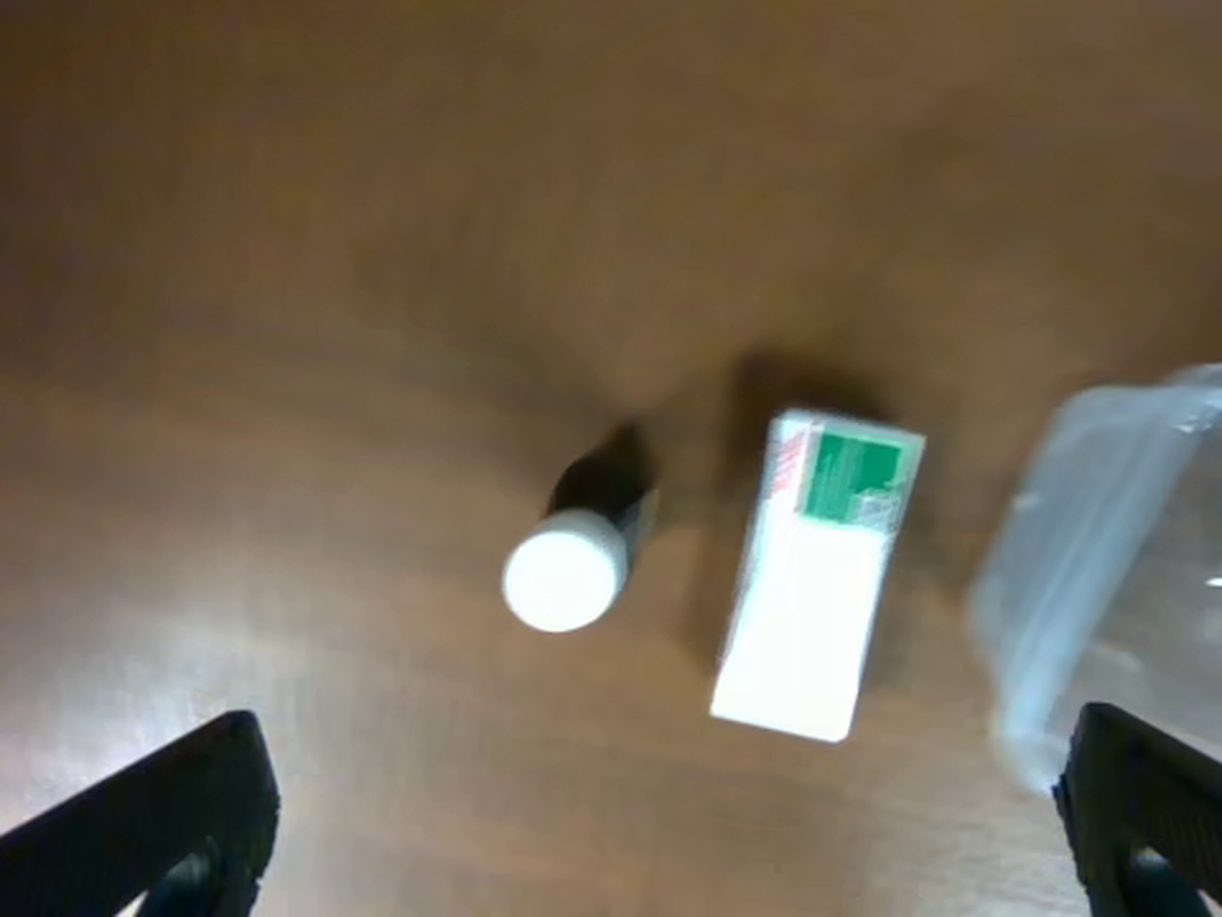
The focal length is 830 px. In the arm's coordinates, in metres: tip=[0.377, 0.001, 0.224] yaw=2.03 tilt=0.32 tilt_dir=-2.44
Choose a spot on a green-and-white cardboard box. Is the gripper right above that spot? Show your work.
Green-and-white cardboard box: pixel (841, 462)
Going straight down, the gripper lands at: (725, 458)
Error right in the picture ≈ 0.043 m
Error up in the picture ≈ 0.003 m
Picture right, in the arm's axes = (cos(yaw), sin(yaw)) = (cos(2.03), sin(2.03)) = (-0.443, 0.896)
Picture up, in the arm's axes = (-sin(yaw), cos(yaw)) = (-0.896, -0.443)
Move = error right * picture right + error up * picture up = 0.043 * (-0.443, 0.896) + 0.003 * (-0.896, -0.443) = (-0.022, 0.037) m
Goal = tip + move = (0.377, 0.001) + (-0.022, 0.037) = (0.355, 0.038) m
Distance to move = sqrt((-0.022)^2 + 0.037^2) = 0.043 m
Lined up (within 0.02 m)? 0.043 >= 0.02, so no
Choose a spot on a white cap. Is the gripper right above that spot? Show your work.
White cap: pixel (568, 561)
Going straight down, the gripper lands at: (725, 458)
Error right in the picture ≈ -0.039 m
Error up in the picture ≈ -0.013 m
Picture right, in the arm's axes = (cos(yaw), sin(yaw)) = (cos(2.03), sin(2.03)) = (-0.443, 0.896)
Picture up, in the arm's axes = (-sin(yaw), cos(yaw)) = (-0.896, -0.443)
Move = error right * picture right + error up * picture up = -0.039 * (-0.443, 0.896) + (-0.013) * (-0.896, -0.443) = (0.029, -0.029) m
Goal = tip + move = (0.377, 0.001) + (0.029, -0.029) = (0.406, -0.028) m
Distance to move = sqrt(0.029^2 + (-0.029)^2) = 0.041 m
Lined up (within 0.02 m)? 0.041 >= 0.02, so no
